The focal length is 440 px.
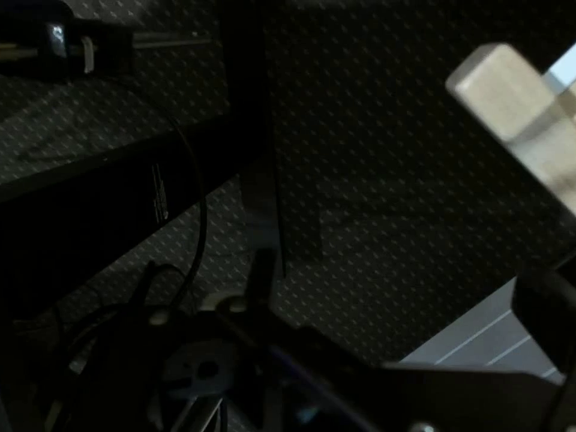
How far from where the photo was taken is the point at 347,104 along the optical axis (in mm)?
851

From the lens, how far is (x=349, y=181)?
3.001 ft

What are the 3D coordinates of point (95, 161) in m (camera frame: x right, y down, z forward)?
(-0.185, -0.053, 0.440)

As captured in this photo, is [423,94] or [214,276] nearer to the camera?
[423,94]

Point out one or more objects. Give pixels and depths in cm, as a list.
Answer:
- bin (521,101): 13.0 cm

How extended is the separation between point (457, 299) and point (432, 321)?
0.083 m

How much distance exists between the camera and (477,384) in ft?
0.293

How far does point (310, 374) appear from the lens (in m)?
0.084

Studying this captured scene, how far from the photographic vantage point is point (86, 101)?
3.126 feet

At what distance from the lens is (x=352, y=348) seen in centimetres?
106.9

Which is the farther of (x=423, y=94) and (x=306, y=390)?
(x=423, y=94)

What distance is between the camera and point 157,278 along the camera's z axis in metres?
1.091

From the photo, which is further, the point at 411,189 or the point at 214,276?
the point at 214,276

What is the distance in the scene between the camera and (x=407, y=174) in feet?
2.892

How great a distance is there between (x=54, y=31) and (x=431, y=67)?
2.373 ft

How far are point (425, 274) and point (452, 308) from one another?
0.111 metres

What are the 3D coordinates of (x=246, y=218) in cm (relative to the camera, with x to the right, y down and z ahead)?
(-8.6, 0.5, 93.6)

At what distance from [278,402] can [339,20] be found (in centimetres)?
80.8
